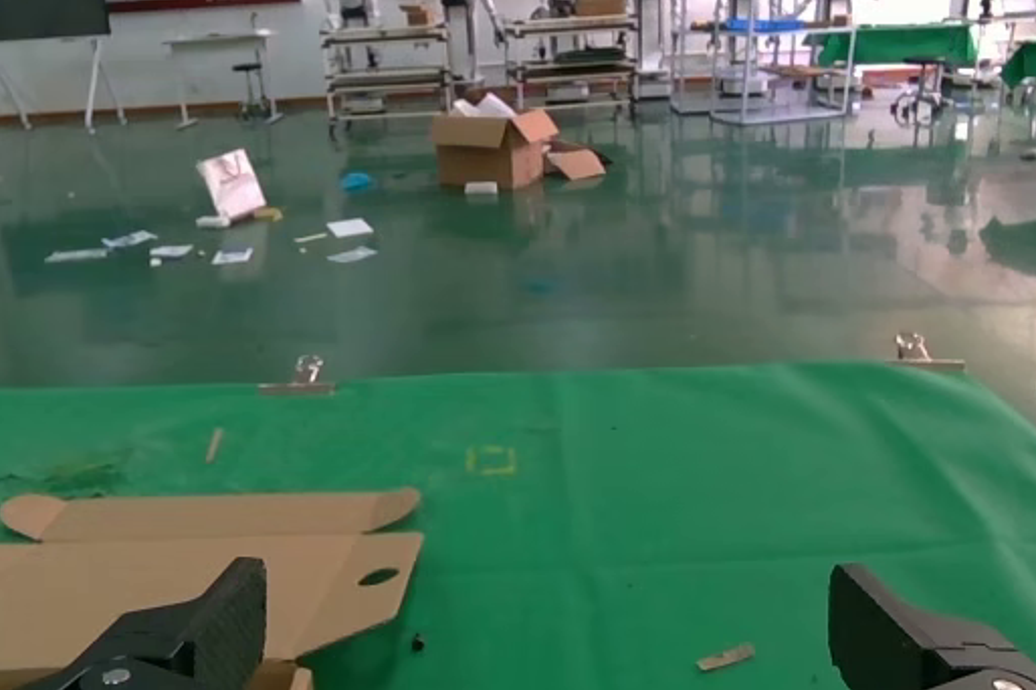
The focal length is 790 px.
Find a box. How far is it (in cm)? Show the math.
Pixel: (481, 148)
Opposite edges: (437, 153), (542, 148)
Span in pixels = sqrt((542 - 437)^2 + (153 - 148)^2) = 105 px
Physical span: about 57.7 cm
Depth = focal length * physical span / span in pixels = 790 * 57.7 / 105 = 434.1 cm
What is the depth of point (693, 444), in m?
0.634
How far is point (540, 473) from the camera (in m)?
0.607
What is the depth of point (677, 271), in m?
3.334
